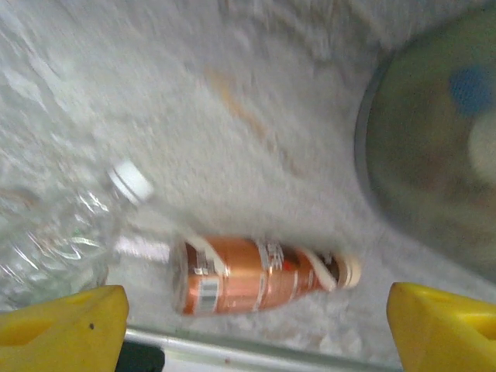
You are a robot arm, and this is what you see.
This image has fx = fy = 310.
how much further forward from the jaw tips to the white cap at (126, 177)
Use inches. A rough figure will do. Number only.
=> 5
how far is the brown-and-orange bottle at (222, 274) in front of gripper along the direction its pointing
Use inches. A rough figure will do. Number only.
=> 4
Sideways move to line up with the brown-and-orange bottle, please. Use inches. A rough figure will do.
=> left: 1
Relative to my fingertips, how far to the side is the white cap at (126, 177)? Use inches. A rough figure will do.
=> left: 4
